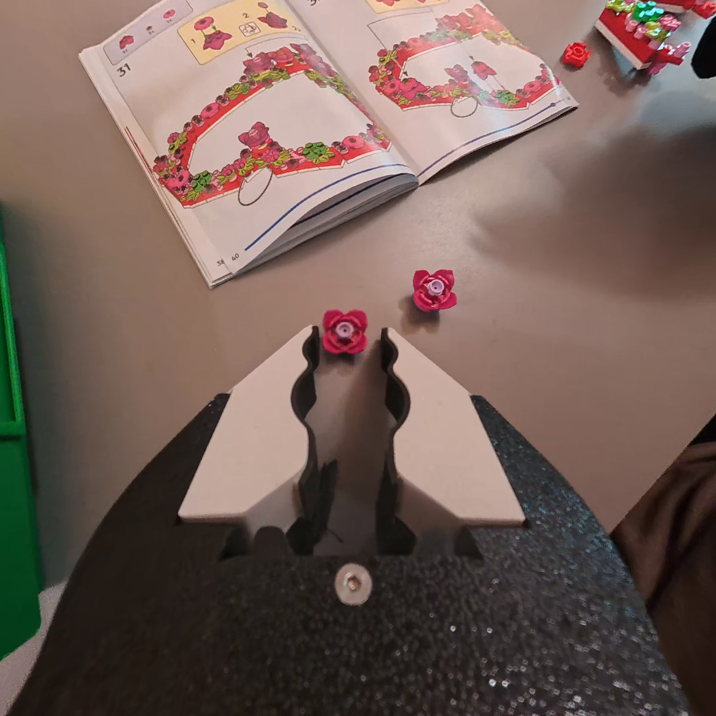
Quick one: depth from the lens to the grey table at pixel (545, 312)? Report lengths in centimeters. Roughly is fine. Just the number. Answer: 17
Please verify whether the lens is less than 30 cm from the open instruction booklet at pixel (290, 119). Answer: yes
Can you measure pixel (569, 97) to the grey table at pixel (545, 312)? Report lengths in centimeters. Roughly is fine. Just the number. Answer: 15
